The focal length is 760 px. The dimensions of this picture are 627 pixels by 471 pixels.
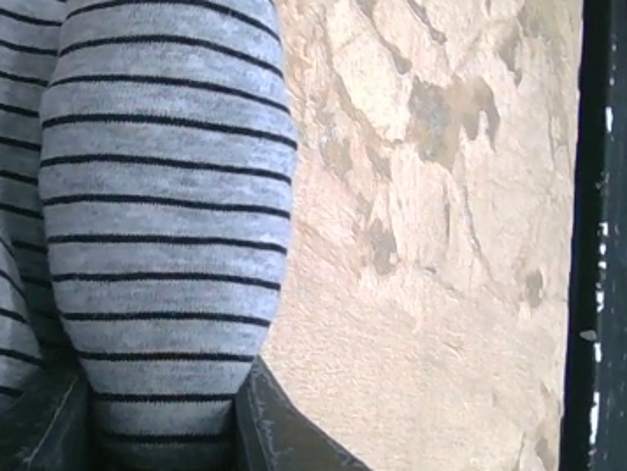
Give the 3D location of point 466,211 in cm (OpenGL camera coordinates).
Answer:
(4.7, 0.8, -25.0)

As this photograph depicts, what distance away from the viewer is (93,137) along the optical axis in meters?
0.11

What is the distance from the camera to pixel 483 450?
252 millimetres

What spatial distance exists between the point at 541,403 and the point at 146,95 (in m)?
0.21

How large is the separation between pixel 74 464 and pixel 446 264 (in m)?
0.16

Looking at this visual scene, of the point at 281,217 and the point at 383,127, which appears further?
the point at 383,127

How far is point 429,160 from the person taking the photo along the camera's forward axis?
23.9 centimetres

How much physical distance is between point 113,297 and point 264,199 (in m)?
0.03

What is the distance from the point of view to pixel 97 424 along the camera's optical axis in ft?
0.37

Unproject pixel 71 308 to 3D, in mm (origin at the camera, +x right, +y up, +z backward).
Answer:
(-37, -11, -111)

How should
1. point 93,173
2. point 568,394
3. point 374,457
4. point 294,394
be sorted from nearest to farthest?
point 93,173, point 294,394, point 374,457, point 568,394

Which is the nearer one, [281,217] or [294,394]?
[281,217]

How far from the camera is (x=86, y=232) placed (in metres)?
0.11

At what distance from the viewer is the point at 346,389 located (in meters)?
0.21

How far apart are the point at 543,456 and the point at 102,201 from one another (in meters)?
0.22

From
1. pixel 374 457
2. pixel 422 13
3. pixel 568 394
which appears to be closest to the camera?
pixel 374 457

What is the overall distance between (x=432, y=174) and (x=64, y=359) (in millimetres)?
146

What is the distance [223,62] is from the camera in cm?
11.4

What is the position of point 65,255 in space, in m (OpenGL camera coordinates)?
(-0.037, -0.003, -0.110)

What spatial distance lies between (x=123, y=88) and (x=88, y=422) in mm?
50

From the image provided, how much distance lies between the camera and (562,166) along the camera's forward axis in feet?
0.96

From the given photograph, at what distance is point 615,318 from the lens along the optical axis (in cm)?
30.8

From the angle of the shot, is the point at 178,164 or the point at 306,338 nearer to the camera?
the point at 178,164
